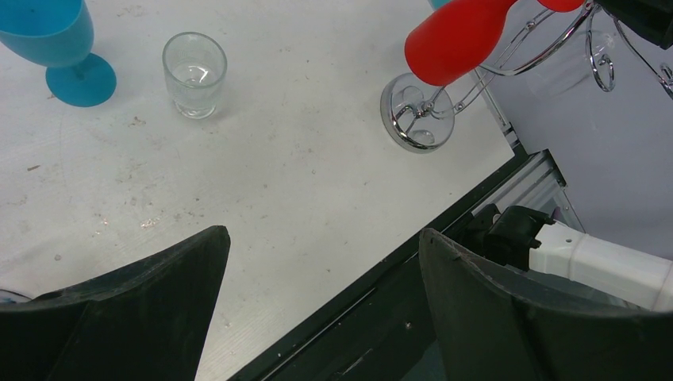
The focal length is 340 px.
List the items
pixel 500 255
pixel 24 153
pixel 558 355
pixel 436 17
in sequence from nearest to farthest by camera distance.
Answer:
pixel 558 355 → pixel 436 17 → pixel 24 153 → pixel 500 255

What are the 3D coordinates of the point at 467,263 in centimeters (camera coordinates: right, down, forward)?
(3.8, 2.0, 9.8)

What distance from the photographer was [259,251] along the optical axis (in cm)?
48.2

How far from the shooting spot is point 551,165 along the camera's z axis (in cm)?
74.0

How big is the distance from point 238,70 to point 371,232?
0.322 metres

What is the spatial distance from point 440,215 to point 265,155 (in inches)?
12.64

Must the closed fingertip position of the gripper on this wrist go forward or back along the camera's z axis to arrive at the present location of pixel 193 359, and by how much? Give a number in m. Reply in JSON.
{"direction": "back", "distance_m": 0.036}

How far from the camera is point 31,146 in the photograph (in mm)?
403

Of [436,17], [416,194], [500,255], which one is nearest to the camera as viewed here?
[436,17]

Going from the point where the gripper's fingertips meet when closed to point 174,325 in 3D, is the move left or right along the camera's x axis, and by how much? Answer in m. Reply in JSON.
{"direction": "left", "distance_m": 0.042}

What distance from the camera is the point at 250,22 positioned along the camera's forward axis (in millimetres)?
532

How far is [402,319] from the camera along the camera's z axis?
21.43 inches

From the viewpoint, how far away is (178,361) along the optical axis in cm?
10.2

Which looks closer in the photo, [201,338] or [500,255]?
[201,338]

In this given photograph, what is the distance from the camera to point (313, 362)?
0.485 meters

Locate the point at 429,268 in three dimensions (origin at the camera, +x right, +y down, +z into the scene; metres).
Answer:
(0.037, 0.028, 0.132)

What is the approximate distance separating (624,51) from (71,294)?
766 mm

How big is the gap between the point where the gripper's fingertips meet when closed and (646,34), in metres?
0.313

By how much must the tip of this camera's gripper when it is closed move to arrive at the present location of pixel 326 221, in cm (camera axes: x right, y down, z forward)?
(-0.7, 2.4, 37.7)

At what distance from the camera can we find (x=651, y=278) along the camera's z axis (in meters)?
0.386

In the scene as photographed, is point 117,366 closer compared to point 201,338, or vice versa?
point 117,366

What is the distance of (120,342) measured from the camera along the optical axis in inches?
2.95

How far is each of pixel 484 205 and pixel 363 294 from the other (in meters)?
0.302

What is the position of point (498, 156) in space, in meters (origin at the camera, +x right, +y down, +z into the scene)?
(0.329, -0.076, 0.686)

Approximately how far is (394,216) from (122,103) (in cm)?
42.7

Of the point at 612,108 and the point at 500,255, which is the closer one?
the point at 500,255

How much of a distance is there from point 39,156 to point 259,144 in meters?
0.263
